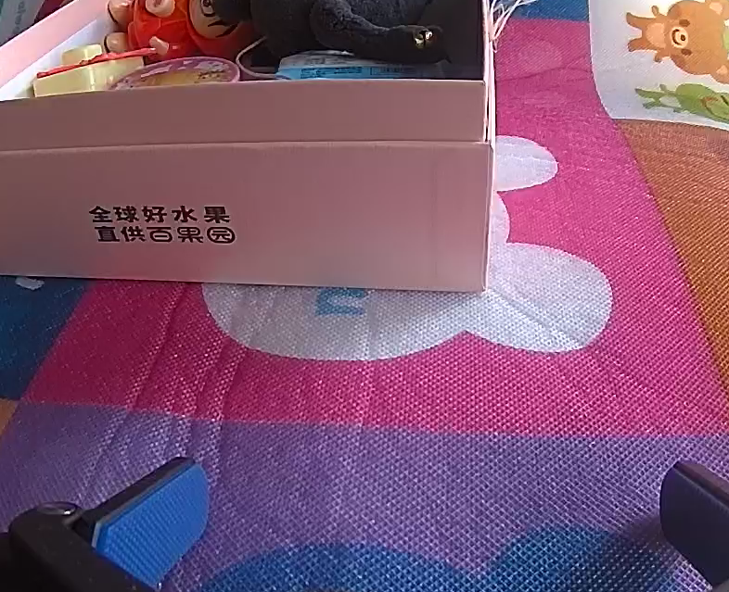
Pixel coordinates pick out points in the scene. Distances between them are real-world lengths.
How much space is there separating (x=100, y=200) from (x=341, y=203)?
7.7 cm

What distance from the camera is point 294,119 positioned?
0.18 metres

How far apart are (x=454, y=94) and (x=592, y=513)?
0.11 meters

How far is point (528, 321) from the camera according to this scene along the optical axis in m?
0.20

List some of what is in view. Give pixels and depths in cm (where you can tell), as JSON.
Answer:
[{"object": "pink cardboard box", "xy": [201, 197], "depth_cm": 19.7}, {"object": "blue packet", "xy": [331, 62]}, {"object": "red doll", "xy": [175, 7], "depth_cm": 31.1}]

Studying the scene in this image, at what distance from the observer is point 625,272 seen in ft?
0.68

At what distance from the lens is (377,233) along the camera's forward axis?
19.7 centimetres

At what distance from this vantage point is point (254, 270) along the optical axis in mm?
213

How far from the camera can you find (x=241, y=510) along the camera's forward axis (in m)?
0.15

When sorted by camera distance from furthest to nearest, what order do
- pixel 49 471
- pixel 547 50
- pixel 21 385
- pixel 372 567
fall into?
pixel 547 50 → pixel 21 385 → pixel 49 471 → pixel 372 567

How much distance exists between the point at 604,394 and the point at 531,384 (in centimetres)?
2.0

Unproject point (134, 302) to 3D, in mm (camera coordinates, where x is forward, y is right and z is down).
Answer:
(215, -74, 2)

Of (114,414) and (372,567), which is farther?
(114,414)

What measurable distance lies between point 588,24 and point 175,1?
0.22m

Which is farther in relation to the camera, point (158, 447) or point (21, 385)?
point (21, 385)

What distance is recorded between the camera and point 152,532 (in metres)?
0.11

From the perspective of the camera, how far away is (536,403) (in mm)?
172

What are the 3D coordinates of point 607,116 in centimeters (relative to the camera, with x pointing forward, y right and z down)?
(30.8, 11.5, -8.7)
